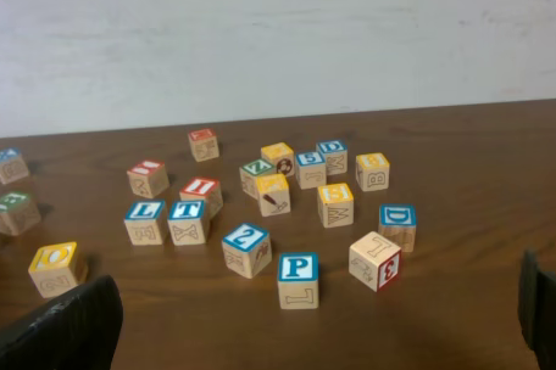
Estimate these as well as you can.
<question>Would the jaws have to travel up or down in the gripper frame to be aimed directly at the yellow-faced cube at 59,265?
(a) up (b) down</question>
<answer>b</answer>
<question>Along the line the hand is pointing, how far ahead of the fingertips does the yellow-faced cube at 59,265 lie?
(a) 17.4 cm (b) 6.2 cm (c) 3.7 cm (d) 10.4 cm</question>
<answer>a</answer>
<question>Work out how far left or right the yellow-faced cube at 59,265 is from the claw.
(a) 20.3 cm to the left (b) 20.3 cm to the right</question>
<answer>a</answer>
